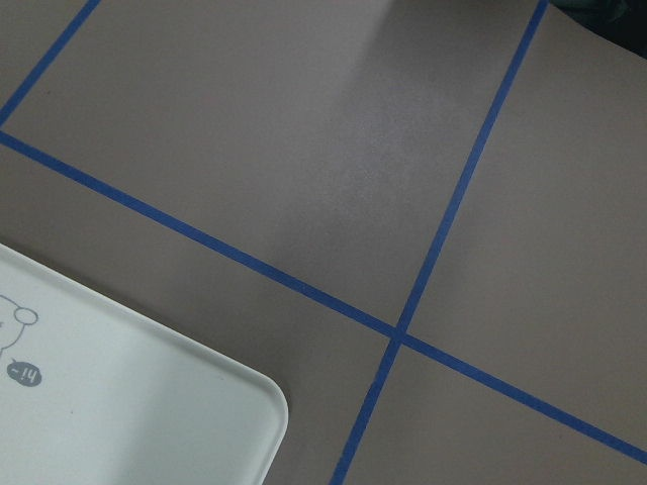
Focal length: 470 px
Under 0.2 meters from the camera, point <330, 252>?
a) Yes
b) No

b) No

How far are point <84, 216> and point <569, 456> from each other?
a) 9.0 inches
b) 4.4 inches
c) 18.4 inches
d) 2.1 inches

c) 18.4 inches

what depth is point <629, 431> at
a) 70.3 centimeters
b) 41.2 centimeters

b) 41.2 centimeters

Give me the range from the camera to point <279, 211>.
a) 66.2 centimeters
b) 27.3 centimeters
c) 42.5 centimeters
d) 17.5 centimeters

c) 42.5 centimeters

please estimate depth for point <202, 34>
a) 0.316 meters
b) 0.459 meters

b) 0.459 meters

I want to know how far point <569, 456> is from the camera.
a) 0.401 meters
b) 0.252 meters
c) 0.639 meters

a) 0.401 meters

